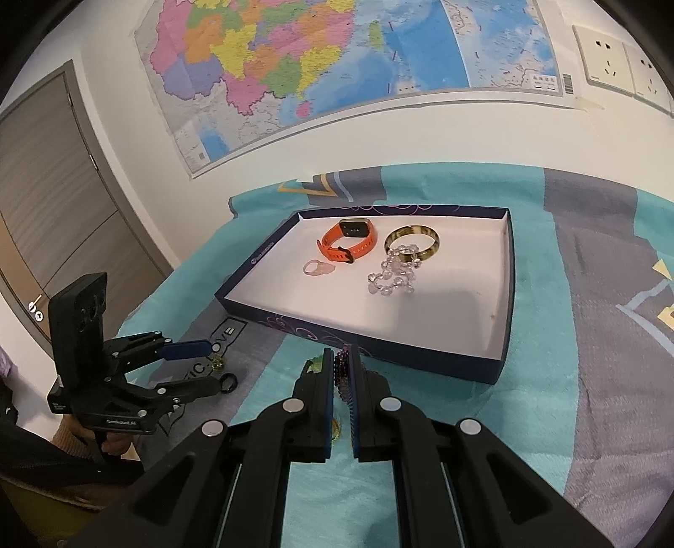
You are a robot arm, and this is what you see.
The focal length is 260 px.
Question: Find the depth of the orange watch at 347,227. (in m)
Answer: Somewhere near 0.320 m.

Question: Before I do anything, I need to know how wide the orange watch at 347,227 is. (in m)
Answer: My estimate is 0.068 m.

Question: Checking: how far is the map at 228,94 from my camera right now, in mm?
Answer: The camera is 393 mm from the map at 228,94.

